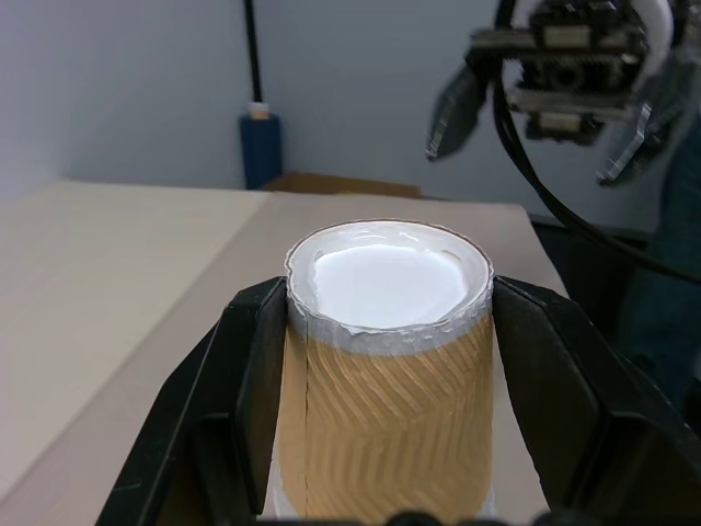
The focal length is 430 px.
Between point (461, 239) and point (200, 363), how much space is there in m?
0.08

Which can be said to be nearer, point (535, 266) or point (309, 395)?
point (309, 395)

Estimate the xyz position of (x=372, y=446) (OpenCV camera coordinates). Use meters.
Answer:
(0.005, 0.037, 0.088)

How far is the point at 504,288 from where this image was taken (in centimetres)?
9.4

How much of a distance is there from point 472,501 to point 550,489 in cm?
3.4

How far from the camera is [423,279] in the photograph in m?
0.10

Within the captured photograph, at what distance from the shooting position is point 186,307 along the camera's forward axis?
426mm

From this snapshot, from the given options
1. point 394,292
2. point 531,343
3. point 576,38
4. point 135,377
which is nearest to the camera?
point 531,343

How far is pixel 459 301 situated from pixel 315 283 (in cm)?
3.2

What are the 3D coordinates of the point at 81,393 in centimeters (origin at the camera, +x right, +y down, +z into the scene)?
(-20.3, 9.7, 32.4)

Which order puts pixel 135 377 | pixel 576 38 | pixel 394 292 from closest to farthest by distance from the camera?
pixel 394 292 < pixel 576 38 < pixel 135 377

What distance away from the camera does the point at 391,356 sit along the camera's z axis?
8.1cm

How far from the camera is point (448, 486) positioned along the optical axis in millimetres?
92

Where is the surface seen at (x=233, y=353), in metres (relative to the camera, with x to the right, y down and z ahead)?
(-0.018, 0.014, 0.068)

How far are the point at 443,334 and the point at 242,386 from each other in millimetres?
39

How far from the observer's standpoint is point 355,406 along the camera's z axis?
0.09m

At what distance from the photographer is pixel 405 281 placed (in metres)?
0.10

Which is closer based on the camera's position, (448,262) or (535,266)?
(448,262)

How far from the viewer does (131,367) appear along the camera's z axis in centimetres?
34.9

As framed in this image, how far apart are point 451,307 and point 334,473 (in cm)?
4.4

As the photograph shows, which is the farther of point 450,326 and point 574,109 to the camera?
point 574,109

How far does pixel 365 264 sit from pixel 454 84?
126 mm

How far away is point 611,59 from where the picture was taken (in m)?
0.17
